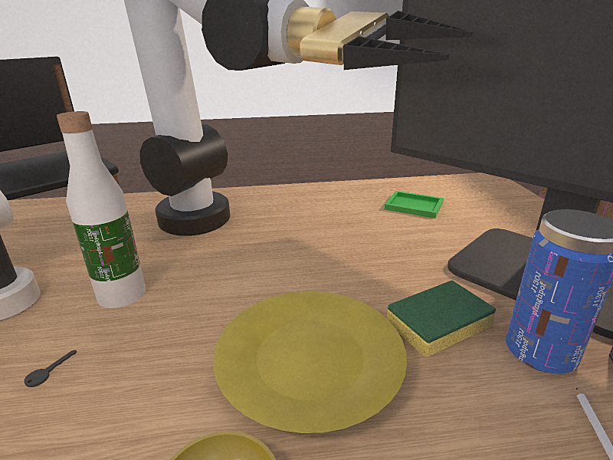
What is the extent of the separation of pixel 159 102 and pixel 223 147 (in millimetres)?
124

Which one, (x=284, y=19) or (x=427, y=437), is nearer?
(x=427, y=437)

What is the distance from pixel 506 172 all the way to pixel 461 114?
10.0cm

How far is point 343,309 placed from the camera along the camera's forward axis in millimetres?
474

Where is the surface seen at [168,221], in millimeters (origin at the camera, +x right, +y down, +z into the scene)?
(-228, -13, 662)

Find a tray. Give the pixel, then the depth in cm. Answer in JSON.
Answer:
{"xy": [414, 204], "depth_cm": 76.6}

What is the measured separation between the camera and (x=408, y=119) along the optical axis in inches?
24.14

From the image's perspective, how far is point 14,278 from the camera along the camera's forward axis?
0.50 metres

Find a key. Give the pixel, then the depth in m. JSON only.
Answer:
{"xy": [44, 373], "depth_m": 0.404}

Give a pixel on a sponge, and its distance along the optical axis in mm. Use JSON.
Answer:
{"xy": [440, 317], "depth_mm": 435}

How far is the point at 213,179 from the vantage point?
2.80 m

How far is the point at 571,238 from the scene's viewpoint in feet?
1.10

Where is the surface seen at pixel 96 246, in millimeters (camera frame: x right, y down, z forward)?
(-240, 19, 461)

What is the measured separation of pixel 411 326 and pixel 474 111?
1.005ft

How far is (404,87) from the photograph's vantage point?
1.972 feet

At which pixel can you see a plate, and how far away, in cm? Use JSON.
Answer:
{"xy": [309, 362], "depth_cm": 41.1}

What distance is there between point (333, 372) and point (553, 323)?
0.687 ft

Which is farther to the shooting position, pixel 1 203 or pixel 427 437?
pixel 1 203

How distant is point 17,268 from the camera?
0.52 m

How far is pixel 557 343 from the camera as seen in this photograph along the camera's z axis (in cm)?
37.5

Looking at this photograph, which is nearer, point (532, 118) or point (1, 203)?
point (1, 203)
